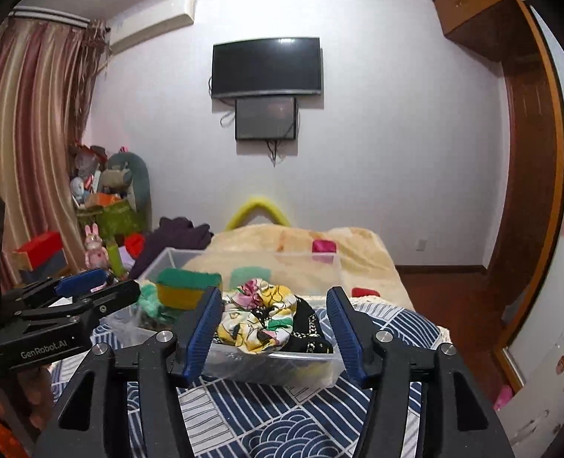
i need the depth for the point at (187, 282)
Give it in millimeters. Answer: 198 mm
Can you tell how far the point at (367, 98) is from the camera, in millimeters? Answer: 1290 mm
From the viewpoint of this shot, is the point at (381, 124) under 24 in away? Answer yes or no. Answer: no
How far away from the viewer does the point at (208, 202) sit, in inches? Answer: 64.4 in
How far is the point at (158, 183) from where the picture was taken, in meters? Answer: 1.608 m
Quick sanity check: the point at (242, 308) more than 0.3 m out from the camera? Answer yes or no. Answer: no
